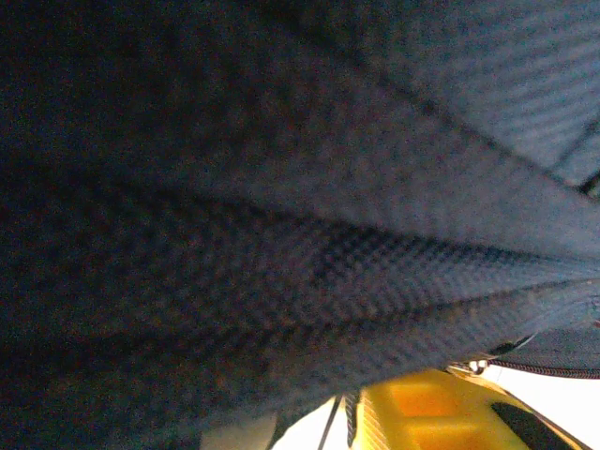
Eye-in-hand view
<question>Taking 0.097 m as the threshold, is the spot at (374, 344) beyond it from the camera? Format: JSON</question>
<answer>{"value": false}</answer>
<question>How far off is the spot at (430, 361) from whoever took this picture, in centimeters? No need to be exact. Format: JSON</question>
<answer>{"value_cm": 7}</answer>
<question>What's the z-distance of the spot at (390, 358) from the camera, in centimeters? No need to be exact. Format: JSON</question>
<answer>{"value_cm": 7}</answer>
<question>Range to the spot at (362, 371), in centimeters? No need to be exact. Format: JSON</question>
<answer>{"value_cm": 6}</answer>
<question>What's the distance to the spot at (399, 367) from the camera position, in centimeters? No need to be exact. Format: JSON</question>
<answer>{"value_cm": 7}</answer>
